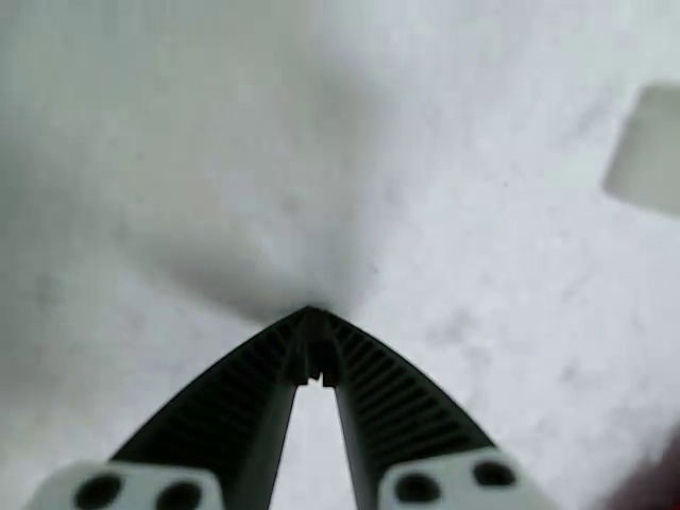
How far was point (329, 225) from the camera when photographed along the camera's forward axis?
5.22 inches

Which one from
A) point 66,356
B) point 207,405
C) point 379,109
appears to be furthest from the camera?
point 66,356

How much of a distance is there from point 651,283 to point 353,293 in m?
0.09

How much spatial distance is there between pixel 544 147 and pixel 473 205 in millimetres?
22

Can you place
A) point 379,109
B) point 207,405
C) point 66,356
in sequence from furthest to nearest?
point 66,356
point 379,109
point 207,405

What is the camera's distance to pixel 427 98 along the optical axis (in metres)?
0.12

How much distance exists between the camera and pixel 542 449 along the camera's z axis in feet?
0.58

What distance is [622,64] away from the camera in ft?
0.36

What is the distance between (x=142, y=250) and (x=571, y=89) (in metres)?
0.12

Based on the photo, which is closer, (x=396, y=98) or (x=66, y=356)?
(x=396, y=98)

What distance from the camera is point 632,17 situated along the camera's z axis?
106 mm

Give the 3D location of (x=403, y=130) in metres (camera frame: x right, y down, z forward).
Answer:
(0.016, -0.031, 0.120)

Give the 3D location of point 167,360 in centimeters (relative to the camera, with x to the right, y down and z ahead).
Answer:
(-5.6, 3.4, 15.5)

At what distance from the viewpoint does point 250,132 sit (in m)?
0.12

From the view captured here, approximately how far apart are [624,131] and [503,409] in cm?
9.8

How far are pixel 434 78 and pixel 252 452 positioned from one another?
90mm

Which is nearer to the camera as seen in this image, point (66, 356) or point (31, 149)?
point (31, 149)

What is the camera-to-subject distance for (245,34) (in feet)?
0.35

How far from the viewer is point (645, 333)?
0.15m

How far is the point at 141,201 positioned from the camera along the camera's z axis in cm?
12.8

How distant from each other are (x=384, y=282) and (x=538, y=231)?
0.04m

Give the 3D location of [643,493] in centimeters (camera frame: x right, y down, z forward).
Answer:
(11.9, 9.4, 18.8)
